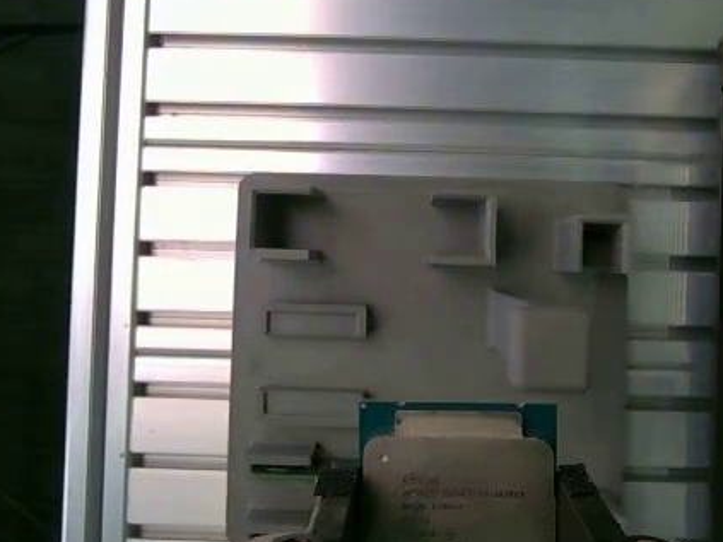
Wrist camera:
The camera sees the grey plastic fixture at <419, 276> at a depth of 37.7 cm.
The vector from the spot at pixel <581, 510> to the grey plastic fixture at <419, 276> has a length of 24.8 cm.
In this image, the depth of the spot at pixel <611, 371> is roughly 37.0 cm.
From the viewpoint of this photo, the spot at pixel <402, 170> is 38.3 cm away.
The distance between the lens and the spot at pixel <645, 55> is 37.2 cm.
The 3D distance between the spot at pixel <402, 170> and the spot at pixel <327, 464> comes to 16.6 cm.
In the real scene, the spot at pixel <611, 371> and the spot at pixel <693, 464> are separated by 7.2 cm, point to point.
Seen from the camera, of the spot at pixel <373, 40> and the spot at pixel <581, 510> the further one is the spot at pixel <373, 40>.
